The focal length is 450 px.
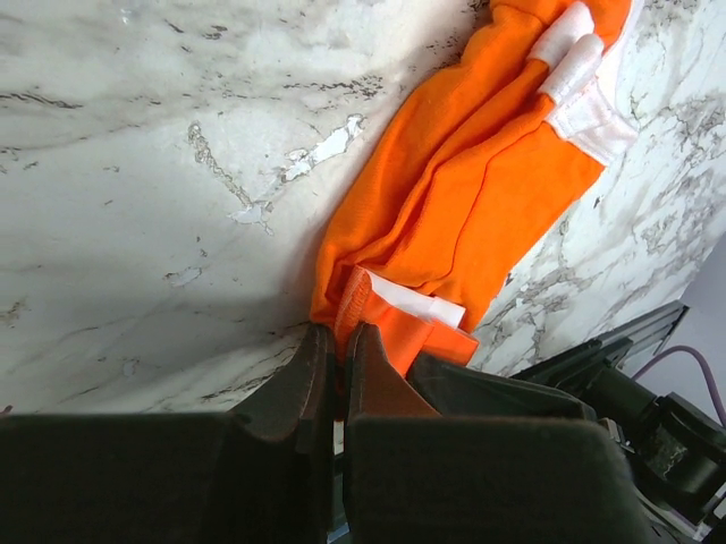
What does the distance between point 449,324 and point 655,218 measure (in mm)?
277

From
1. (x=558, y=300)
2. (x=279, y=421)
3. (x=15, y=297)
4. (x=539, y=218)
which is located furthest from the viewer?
(x=558, y=300)

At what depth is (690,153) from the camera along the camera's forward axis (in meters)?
0.329

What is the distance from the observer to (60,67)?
8.0 centimetres

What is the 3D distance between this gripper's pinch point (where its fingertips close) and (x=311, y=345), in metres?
0.032

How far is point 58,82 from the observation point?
8.1 cm

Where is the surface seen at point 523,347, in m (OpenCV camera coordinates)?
(0.112, 0.050, 0.316)

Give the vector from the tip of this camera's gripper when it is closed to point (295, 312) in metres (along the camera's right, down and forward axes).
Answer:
(-0.018, -0.007, 0.004)

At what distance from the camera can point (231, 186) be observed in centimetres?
11.4

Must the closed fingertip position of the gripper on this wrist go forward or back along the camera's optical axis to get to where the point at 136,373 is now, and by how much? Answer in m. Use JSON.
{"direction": "back", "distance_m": 0.024}

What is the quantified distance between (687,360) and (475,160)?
70.7 cm

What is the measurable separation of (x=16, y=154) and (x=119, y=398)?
7.2 centimetres

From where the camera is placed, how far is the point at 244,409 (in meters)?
0.076

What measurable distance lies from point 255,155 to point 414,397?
0.236 feet

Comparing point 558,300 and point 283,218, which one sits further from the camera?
point 558,300

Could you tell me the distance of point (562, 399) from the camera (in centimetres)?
18.8

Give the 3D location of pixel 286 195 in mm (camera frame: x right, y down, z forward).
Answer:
(-23, -23, 126)

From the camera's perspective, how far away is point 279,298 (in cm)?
14.4

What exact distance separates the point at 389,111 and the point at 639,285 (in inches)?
15.91

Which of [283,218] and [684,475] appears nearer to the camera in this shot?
[283,218]

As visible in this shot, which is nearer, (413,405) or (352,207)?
(413,405)

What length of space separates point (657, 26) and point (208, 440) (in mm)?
259

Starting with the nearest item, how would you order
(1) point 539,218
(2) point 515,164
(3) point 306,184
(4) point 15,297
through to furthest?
(4) point 15,297, (3) point 306,184, (2) point 515,164, (1) point 539,218

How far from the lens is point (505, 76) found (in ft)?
0.458

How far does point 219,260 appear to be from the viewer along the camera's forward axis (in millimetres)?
123

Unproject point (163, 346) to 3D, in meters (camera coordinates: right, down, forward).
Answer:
(-0.058, 0.020, 0.126)

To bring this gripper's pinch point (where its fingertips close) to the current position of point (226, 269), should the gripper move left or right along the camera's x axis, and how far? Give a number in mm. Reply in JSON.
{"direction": "left", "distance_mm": 33}
